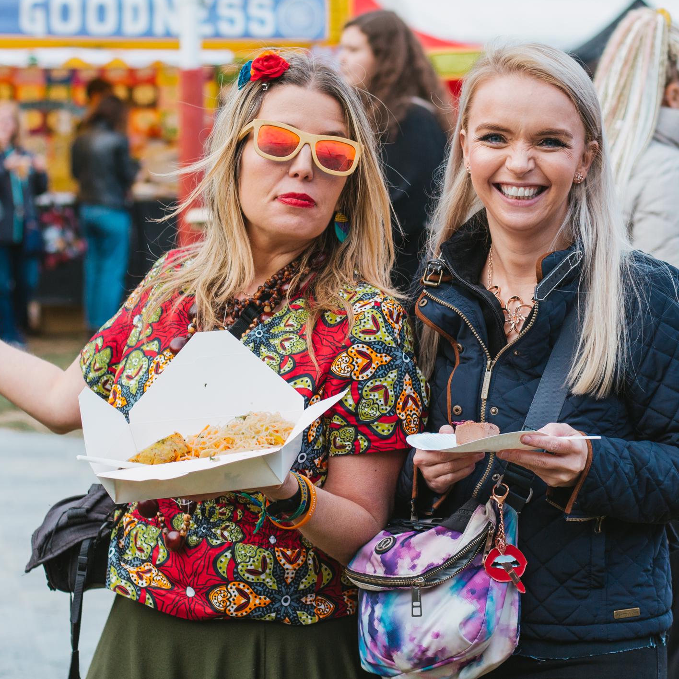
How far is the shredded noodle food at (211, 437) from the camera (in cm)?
185.4
